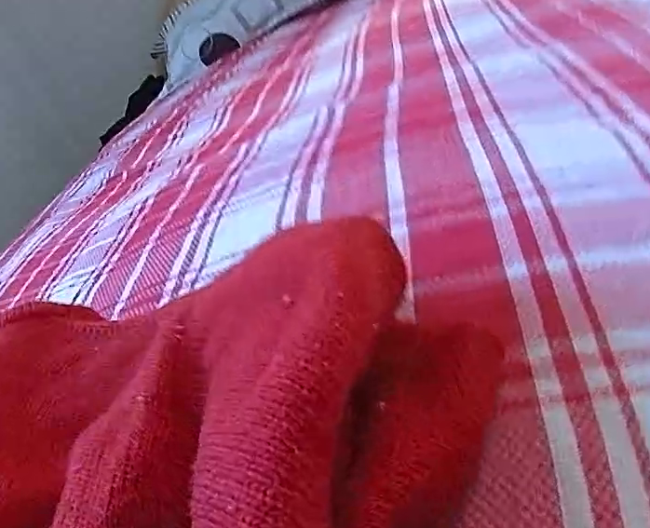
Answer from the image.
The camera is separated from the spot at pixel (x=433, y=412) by thirteen centimetres.
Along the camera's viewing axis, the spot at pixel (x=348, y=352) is eleven centimetres out.
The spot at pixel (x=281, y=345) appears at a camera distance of twelve centimetres.
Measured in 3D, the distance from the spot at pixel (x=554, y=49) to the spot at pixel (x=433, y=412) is thirty-three centimetres.
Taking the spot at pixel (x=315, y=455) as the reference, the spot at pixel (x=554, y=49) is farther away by twenty-seven centimetres.
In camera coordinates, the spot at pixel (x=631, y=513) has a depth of eleven centimetres.
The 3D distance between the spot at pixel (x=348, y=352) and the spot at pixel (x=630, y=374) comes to eight centimetres.
